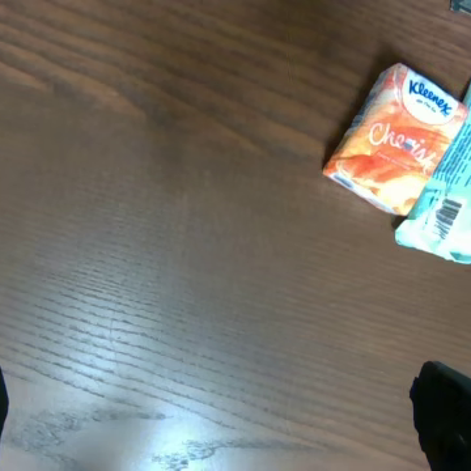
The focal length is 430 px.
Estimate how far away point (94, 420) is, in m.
0.275
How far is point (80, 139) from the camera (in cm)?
25.8
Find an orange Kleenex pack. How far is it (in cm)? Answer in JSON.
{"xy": [402, 132], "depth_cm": 24.1}
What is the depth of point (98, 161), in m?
0.260
